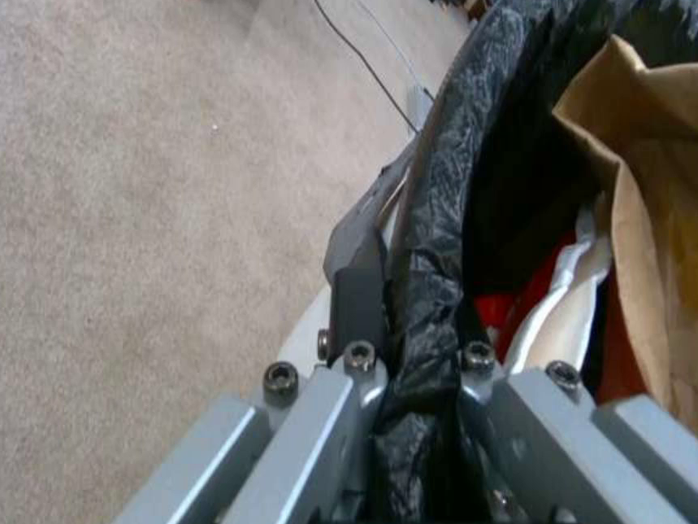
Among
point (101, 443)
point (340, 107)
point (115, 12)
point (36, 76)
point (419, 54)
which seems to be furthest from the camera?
point (419, 54)

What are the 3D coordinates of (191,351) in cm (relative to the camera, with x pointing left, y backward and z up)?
(21.8, -54.9, -9.3)

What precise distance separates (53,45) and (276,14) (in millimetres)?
644

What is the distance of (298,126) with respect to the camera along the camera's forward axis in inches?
37.84

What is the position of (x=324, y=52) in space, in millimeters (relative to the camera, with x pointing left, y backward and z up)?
(75, -1237, 493)

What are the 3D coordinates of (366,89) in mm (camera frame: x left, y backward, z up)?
(-60, -1331, 438)

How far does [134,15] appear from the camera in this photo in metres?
0.752

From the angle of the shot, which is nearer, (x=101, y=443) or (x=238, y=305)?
(x=101, y=443)

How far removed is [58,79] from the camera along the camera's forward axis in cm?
58.9

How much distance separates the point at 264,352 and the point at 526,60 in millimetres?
546

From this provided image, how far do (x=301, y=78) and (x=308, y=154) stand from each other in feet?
0.741

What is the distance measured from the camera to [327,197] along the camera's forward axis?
917 mm

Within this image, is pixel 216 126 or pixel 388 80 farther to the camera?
pixel 388 80

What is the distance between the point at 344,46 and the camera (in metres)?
1.360

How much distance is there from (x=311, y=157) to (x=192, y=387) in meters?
0.532

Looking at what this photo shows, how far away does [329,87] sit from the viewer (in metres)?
1.154

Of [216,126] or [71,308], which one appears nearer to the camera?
[71,308]

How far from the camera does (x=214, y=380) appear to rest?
0.554 m

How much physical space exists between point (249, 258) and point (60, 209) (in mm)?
272

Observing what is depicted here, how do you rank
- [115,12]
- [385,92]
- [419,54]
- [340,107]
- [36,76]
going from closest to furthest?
[36,76], [115,12], [340,107], [385,92], [419,54]

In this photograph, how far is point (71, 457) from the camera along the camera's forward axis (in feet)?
1.364

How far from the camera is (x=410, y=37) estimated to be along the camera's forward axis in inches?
77.61

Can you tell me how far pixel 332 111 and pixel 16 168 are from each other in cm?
75.1
